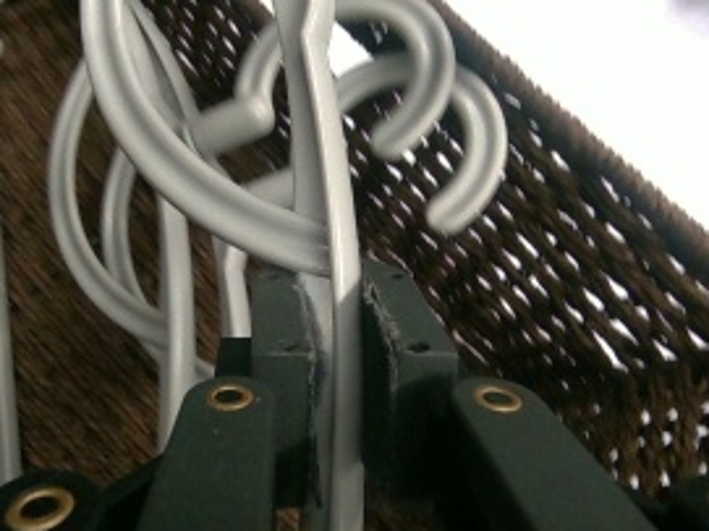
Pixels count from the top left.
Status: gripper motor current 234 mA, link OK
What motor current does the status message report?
234 mA
For this image, determine the depth of the spot at x=616, y=105.
39.1cm
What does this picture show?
A dark gripper is closed around a pale grey plastic hanger, with more hangers in a brown woven basket behind it.
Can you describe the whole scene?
Several pale grey plastic hangers with curved hooks sit together in a dark brown woven basket. A dark gripper with brass-coloured rings at its joints reaches in from the bottom and holds part of one hanger between its jaws. Bright light shows through the gaps in the weave on the right.
Say the depth of the basket located at x=639, y=323.
19.7cm
i need the depth for the spot at x=406, y=487
8.0cm
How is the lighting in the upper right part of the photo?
It is very bright there, washed out to nearly plain white.
